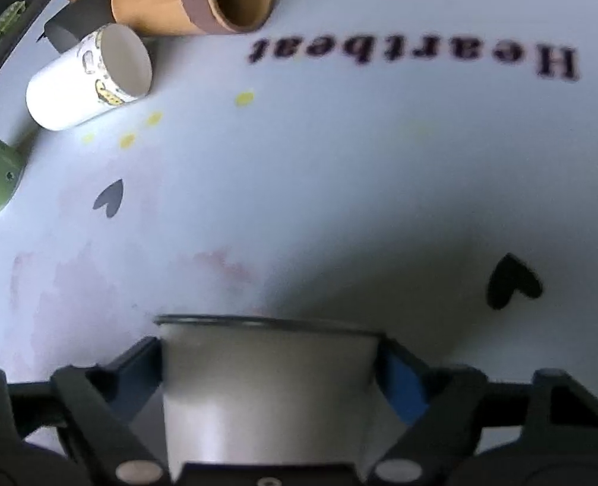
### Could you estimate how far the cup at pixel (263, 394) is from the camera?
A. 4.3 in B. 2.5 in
A

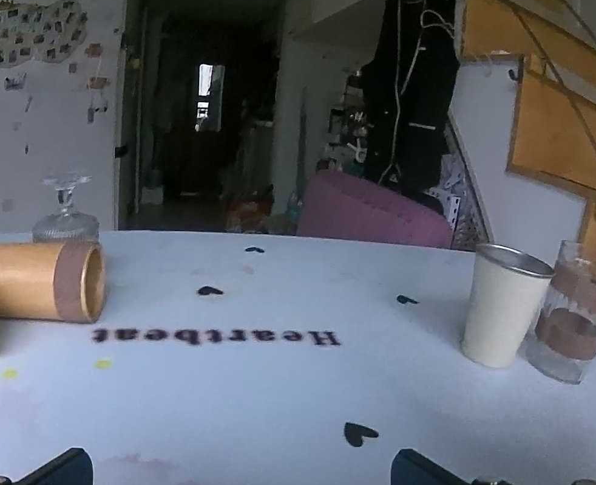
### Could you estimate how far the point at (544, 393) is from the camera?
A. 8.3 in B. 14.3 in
B

